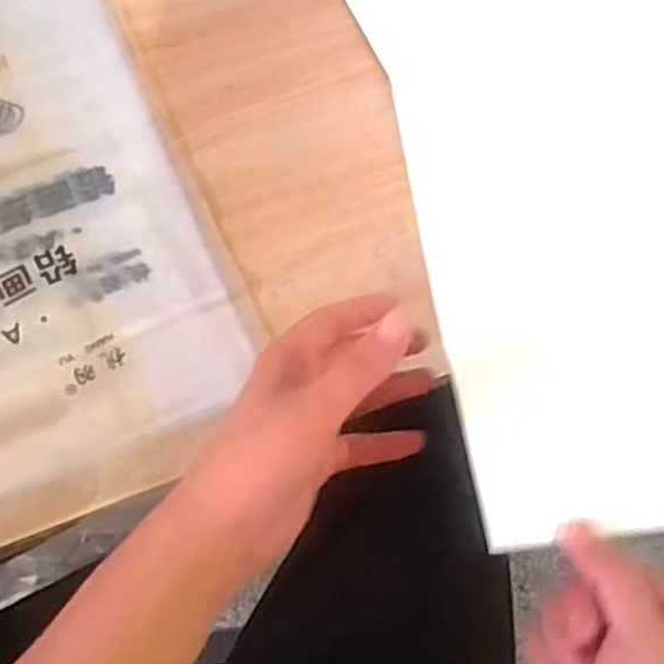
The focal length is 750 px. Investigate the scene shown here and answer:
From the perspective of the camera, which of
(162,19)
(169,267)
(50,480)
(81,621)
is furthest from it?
(162,19)

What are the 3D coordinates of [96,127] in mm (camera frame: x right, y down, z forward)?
(-181, -157, 560)

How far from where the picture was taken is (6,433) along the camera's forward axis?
48.5 centimetres

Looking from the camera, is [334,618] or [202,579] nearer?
[202,579]

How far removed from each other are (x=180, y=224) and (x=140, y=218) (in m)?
0.03

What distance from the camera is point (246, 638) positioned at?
1.792 ft

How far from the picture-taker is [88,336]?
504mm

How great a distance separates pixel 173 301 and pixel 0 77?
0.759ft

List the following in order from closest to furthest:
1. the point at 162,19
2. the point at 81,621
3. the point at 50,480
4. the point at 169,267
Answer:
the point at 81,621, the point at 50,480, the point at 169,267, the point at 162,19

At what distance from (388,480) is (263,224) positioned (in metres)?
0.21

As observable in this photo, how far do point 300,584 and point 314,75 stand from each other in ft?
1.28

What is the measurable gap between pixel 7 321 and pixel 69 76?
0.20 meters

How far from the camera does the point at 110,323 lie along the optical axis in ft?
1.67

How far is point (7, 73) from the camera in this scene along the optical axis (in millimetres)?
566

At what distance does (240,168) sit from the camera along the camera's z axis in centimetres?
56.8

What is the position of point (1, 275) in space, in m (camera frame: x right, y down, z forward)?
(-0.229, -0.039, 0.509)

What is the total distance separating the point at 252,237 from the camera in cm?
54.9

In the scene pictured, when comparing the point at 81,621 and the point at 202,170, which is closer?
the point at 81,621

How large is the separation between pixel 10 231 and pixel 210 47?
21.7 centimetres

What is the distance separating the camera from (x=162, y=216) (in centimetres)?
54.7

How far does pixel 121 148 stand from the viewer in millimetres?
558

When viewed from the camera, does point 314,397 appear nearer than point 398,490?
Yes

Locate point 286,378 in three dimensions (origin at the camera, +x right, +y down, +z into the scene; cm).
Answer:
(-2.1, 2.1, 34.9)
